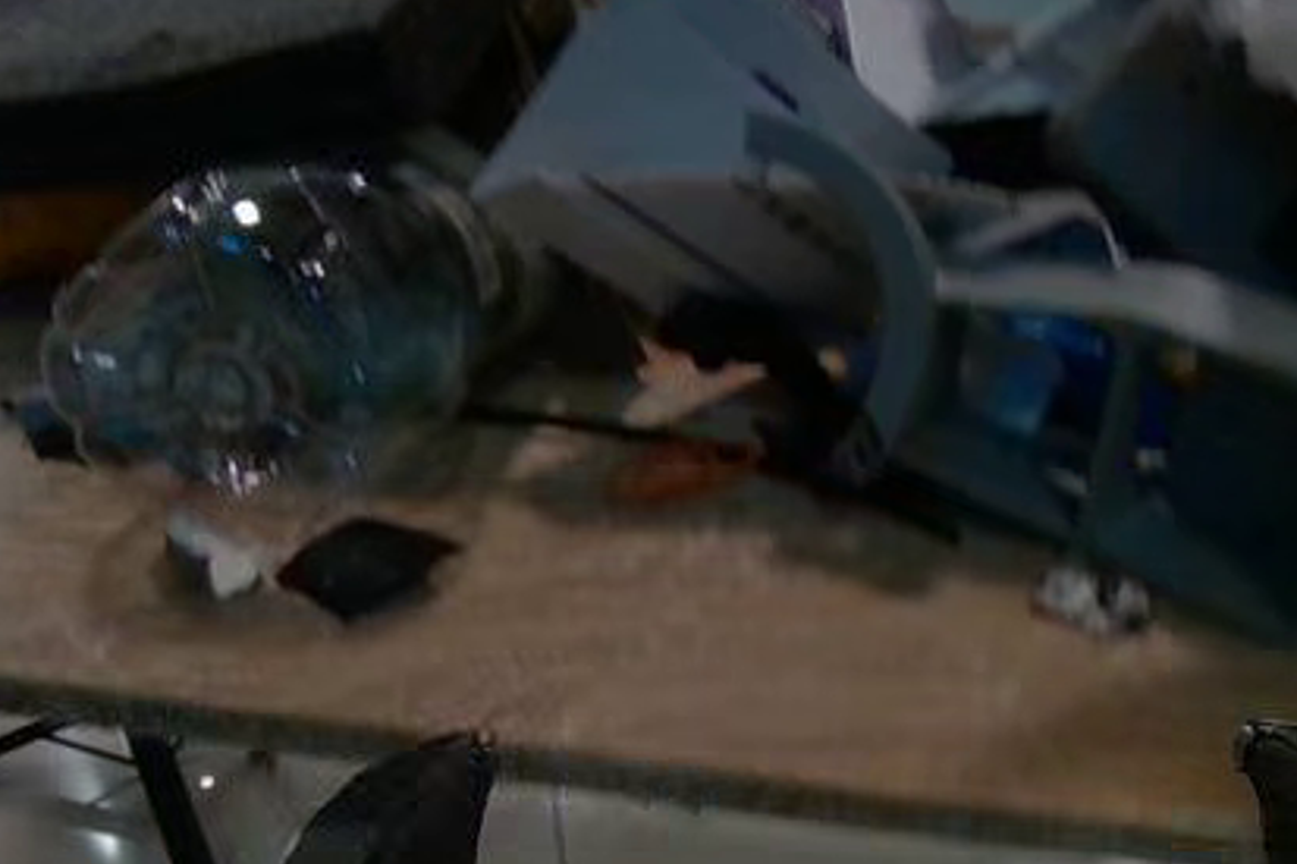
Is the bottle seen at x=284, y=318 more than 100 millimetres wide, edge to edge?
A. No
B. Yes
A

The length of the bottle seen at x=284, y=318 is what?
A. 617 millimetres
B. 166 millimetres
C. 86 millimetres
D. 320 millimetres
C

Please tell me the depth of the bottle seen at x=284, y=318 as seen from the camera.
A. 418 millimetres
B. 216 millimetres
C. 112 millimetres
B

